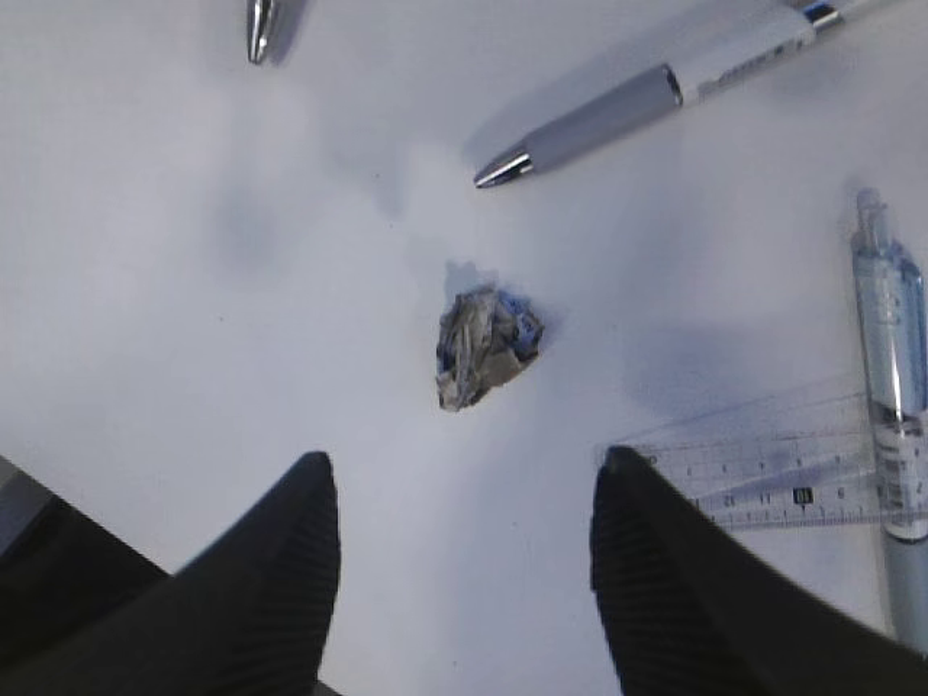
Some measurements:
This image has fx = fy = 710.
Wrist camera up/down from the gripper axis toward the grey-barrelled pen seen at (638, 106): up
fingertip plane to the pale blue pen seen at (898, 377): 6.6 cm
fingertips to the grey-barrelled pen seen at (638, 106) along approach axis: 8.5 cm
